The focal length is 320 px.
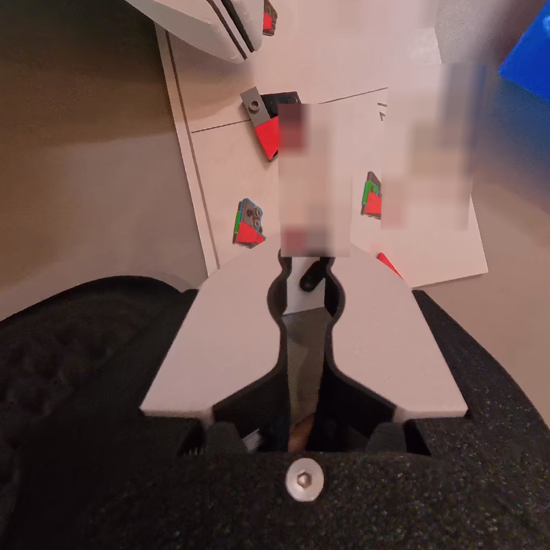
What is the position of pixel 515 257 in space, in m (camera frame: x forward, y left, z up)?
(0.136, -0.112, 0.008)

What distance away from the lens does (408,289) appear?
9.1 centimetres

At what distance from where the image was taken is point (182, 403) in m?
0.069

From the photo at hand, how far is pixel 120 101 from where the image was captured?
15.9 centimetres

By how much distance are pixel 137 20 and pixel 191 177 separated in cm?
8.0

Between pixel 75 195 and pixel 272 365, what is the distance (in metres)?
0.144

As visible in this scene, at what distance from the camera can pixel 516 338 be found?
138mm

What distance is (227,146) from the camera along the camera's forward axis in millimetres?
152

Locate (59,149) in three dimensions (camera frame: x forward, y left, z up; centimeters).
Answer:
(16.5, 10.2, 6.1)

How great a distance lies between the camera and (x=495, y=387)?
0.209ft

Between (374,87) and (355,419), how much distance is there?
0.462ft

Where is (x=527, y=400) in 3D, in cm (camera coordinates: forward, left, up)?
(6.1, -5.2, -2.5)

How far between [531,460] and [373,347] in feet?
0.112

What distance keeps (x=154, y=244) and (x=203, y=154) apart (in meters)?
0.049

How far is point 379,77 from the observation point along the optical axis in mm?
140

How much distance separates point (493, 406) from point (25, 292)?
0.197 m

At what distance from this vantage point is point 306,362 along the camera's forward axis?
15.3 centimetres

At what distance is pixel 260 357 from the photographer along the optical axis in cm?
7.6
